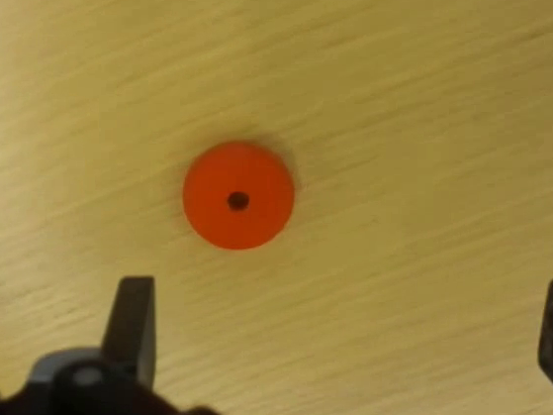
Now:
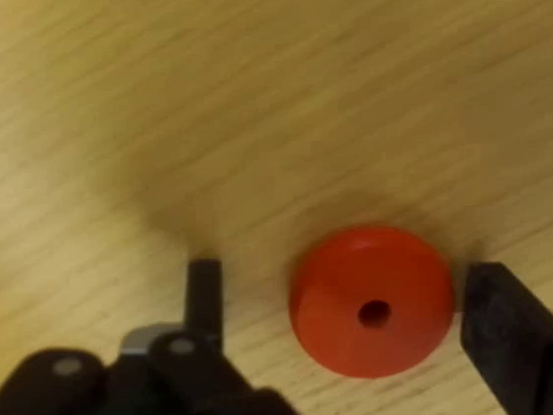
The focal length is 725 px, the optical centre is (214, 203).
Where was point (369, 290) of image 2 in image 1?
[229, 185]
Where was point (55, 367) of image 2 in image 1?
on the gripper
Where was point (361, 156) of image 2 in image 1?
[237, 97]
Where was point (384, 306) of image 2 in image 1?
[240, 200]
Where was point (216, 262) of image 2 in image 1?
on the gripper
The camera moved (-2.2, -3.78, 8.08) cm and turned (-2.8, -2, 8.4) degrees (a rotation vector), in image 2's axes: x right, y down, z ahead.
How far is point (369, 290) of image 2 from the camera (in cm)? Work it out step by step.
Same point in image 1: (229, 185)
Lens distortion: small
With the camera's turn undone = (229, 185) rotated by (2.8, 2, -8.4) degrees = (249, 146)
Parallax in y = 146 - 290 = -144 px
Pixels from centre = 146 - 203 = -57 px
Depth = (focal length · move down - pixels from centre · move ahead) / parallax = (725 · (-3.78) - (-57) · 8.08) / (-144) = (-2740.5 - (-460.56)) / (-144) = -2279.94 / (-144) = 15.8 cm
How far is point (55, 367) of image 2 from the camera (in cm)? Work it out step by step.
Same point in image 1: it moves with the camera, so can't triangulate
Estimated depth ≈ 11.3 cm
